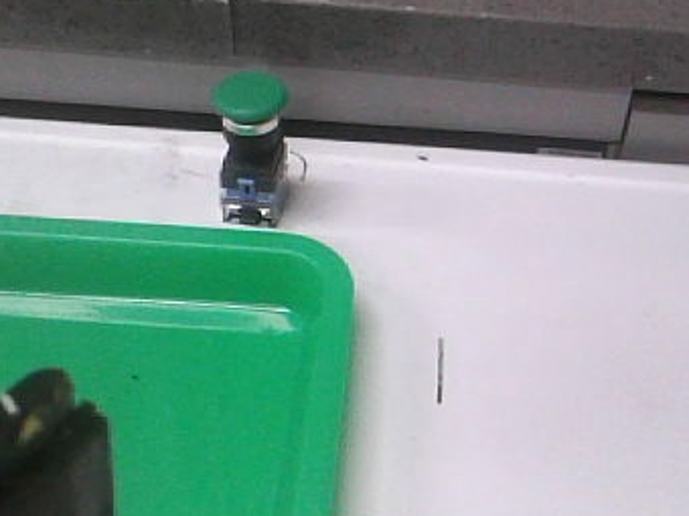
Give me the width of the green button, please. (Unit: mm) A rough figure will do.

Roughly 38 millimetres.

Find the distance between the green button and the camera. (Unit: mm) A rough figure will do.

About 494 millimetres from the camera.

